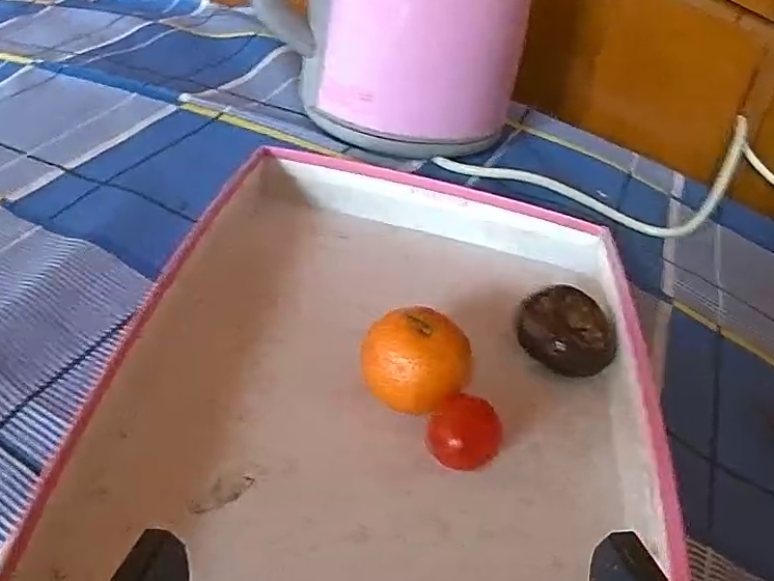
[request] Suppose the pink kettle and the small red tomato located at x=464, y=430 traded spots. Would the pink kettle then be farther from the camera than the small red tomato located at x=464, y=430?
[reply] No.
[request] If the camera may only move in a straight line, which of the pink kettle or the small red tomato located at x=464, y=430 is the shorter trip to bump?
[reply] The small red tomato.
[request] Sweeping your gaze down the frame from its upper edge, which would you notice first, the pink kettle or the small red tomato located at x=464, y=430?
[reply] The pink kettle.
